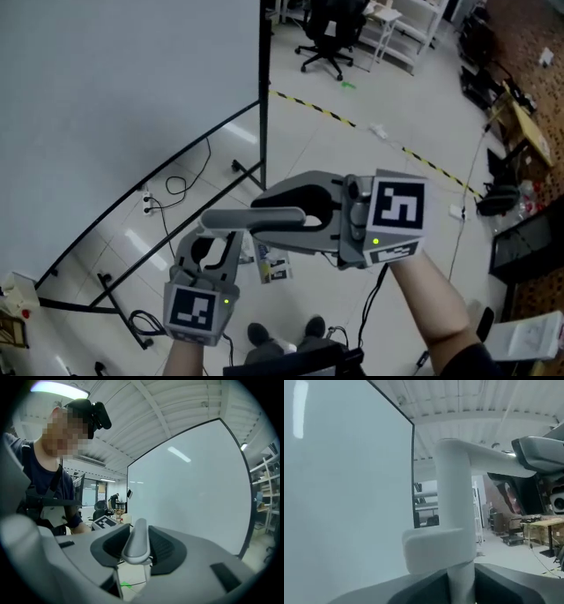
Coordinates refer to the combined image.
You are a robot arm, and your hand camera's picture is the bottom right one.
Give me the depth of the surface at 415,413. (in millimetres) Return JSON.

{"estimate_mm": 1997}

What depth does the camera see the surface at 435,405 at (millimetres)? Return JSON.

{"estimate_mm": 1807}

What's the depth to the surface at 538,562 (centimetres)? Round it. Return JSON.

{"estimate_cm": 127}

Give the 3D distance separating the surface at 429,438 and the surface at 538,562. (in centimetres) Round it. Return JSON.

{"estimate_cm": 355}

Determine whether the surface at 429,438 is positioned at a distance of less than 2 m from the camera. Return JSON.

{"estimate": false}

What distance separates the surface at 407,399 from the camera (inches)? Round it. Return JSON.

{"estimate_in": 67}

